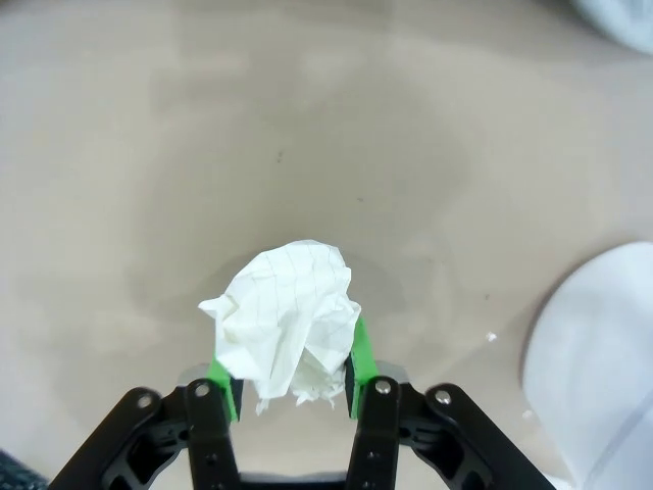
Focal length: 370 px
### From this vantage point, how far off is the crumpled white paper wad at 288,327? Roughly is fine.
about 12 centimetres

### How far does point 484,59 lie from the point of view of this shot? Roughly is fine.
about 13 centimetres

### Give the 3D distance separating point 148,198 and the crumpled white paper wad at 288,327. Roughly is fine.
about 8 centimetres

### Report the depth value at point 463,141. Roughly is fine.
about 14 centimetres

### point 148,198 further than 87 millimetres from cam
yes

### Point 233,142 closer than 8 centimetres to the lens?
no

